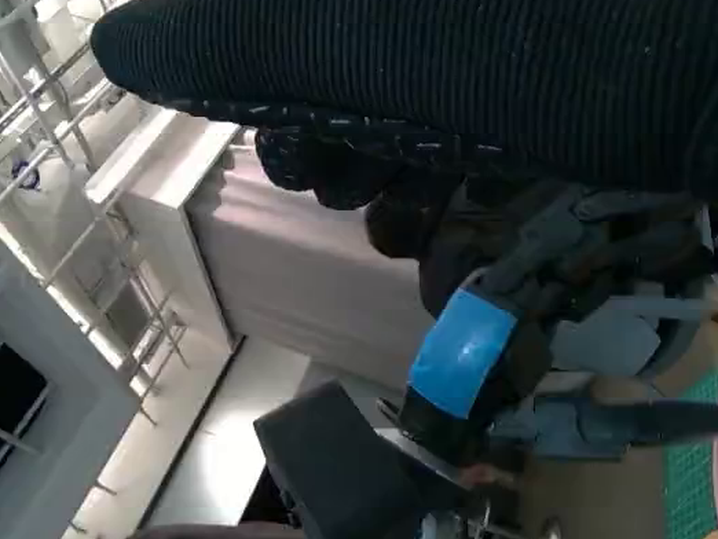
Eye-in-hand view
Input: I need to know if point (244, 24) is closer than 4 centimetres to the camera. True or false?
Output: false
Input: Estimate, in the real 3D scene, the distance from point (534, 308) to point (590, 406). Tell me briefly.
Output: Straight-line distance, point (534, 308) to point (590, 406): 0.053 metres.
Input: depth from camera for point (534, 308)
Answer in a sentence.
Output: In camera coordinates, point (534, 308) has a depth of 0.214 metres.
